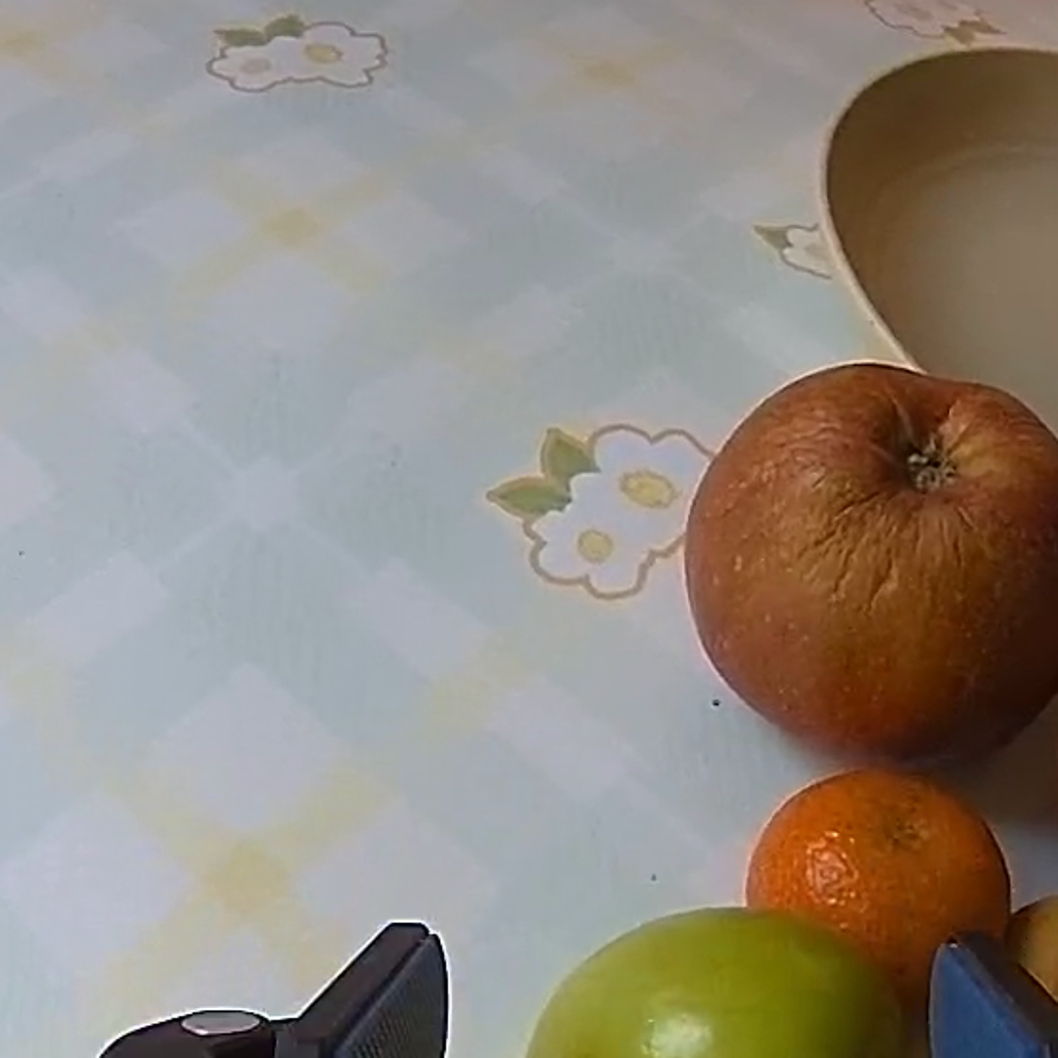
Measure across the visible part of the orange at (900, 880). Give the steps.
Physical size ~ 3.4 cm
Endpoints: (782, 806), (982, 932)
Size in the image = sqrt((982 - 782)**2 + (932 - 806)**2) = 236 px
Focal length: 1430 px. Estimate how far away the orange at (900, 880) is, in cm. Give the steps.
Depth = focal length * physical size / size in the image = 1430 * 3.4 / 236 = 20.6 cm
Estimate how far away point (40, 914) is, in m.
0.19
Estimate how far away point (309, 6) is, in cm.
34.8
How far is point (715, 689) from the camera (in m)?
0.24
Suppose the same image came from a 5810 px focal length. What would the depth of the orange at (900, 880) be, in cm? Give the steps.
Depth = focal length * physical size / size in the image = 5810 * 3.4 / 236 = 83.7 cm
